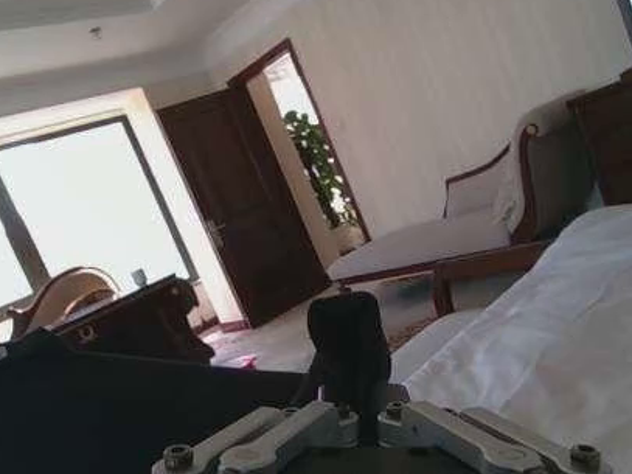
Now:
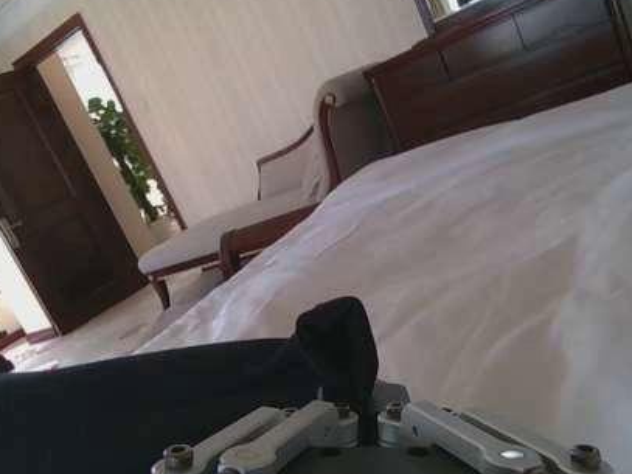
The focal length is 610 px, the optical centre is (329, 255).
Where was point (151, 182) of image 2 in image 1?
[335, 190]
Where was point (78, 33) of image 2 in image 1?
[286, 55]
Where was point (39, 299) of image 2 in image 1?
[235, 294]
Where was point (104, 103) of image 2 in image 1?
[299, 115]
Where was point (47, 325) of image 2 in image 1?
[240, 318]
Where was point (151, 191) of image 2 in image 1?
[335, 199]
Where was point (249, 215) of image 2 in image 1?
[435, 232]
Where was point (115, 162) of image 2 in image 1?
[306, 171]
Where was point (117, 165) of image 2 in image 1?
[307, 174]
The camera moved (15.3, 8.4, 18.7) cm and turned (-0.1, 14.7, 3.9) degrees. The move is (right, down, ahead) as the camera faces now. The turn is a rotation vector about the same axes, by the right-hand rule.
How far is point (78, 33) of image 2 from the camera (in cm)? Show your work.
Match in image 1: (286, 55)
Lens distortion: small
With the camera's turn undone = (286, 55) rotated by (0.1, -14.7, -3.9) degrees = (107, 52)
Parallax in x = 107 - 78 = 29 px
Pixels from centre = 107 - 329 = -222 px
Depth = (focal length · move right - pixels from centre · move ahead) / parallax = (610 · 15.3 - (-222) · 18.7) / 29 = (9333 - (-4151.4)) / 29 = 13484.4 / 29 = 465.0 cm
